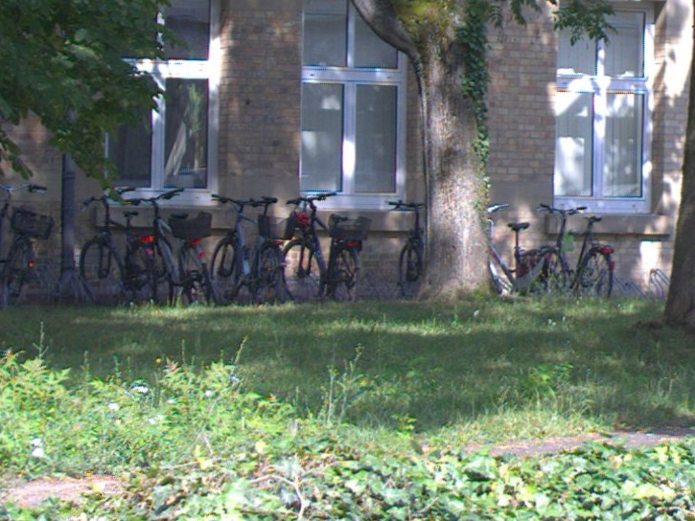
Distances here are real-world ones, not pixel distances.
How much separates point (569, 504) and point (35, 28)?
32.2ft

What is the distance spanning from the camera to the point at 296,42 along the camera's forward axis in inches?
1323

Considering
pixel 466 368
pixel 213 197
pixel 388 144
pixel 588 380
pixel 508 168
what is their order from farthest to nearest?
pixel 388 144 → pixel 213 197 → pixel 508 168 → pixel 466 368 → pixel 588 380

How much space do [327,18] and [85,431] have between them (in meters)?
20.0

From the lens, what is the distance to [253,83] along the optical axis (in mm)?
33707

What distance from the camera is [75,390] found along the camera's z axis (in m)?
14.7

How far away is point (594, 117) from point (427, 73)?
2.10m

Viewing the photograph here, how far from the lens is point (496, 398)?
53.9ft

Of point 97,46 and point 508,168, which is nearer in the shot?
point 97,46

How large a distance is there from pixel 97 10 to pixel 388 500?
11810 mm

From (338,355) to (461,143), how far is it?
9532mm

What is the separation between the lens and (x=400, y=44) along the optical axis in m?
34.9

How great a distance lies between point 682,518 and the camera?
940cm

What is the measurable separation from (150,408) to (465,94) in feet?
46.8

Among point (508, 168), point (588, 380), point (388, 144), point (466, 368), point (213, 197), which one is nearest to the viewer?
point (588, 380)

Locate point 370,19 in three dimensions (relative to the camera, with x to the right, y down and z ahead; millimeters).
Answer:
(239, -2528, 34673)

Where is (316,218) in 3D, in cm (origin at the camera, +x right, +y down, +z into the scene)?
(-30, -40, 3148)

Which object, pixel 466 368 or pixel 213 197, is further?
pixel 213 197

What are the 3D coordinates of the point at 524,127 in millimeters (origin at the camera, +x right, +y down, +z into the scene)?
(1862, -1386, 34529)

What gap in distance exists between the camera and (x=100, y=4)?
2012 cm

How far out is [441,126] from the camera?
34.5 m

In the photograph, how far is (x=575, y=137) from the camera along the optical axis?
34852 mm

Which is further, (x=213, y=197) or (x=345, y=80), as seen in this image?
(x=345, y=80)
